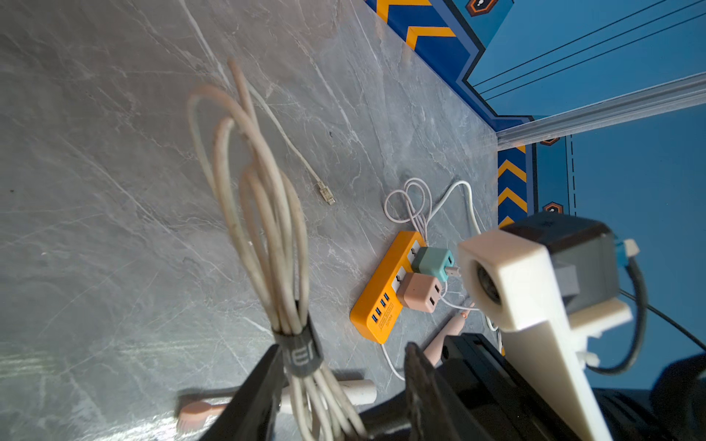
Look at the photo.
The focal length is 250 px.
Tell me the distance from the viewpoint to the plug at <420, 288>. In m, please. 0.32 metres
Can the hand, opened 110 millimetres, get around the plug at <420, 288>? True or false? true
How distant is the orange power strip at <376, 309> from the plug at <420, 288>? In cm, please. 6 centimetres
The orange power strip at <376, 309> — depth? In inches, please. 12 inches
